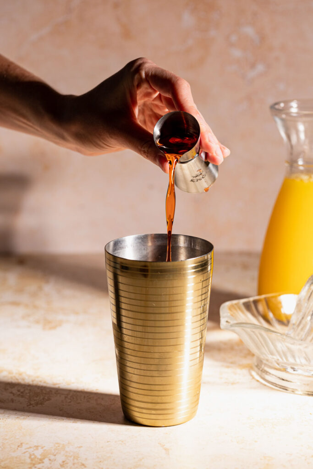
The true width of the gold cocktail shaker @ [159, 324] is 7.6 centimetres.
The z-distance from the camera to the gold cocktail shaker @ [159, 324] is 66.2 centimetres.
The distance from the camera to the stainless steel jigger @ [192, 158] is 72.5 centimetres.
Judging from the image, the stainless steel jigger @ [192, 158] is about 7.7 centimetres long.
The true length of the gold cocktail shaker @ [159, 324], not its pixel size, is 15.5 centimetres.
